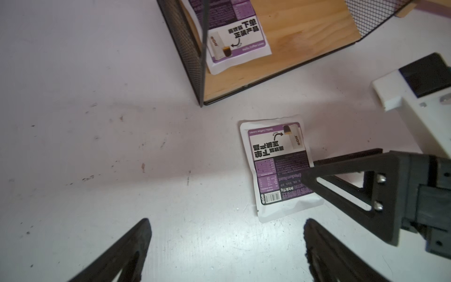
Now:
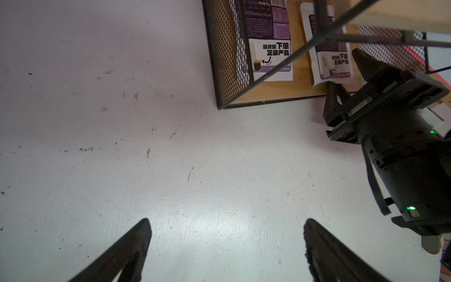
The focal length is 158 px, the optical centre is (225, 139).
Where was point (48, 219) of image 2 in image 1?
[68, 249]
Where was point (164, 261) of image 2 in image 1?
[182, 273]
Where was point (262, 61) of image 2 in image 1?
[231, 46]
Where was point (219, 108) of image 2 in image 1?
[200, 105]
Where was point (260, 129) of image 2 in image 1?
[252, 114]
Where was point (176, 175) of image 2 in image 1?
[175, 183]
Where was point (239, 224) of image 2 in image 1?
[254, 220]
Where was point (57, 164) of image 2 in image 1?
[66, 197]
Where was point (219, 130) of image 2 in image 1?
[207, 128]
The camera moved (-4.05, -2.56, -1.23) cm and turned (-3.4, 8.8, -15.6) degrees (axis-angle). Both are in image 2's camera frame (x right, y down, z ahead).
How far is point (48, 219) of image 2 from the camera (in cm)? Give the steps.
In image 1: (68, 249)
Lens distortion: small, but non-square pixels can throw off triangulation
Estimated depth ≈ 15.8 cm
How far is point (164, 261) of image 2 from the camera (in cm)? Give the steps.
In image 1: (182, 273)
Lens distortion: small, but non-square pixels can throw off triangulation
Estimated depth ≈ 19.3 cm
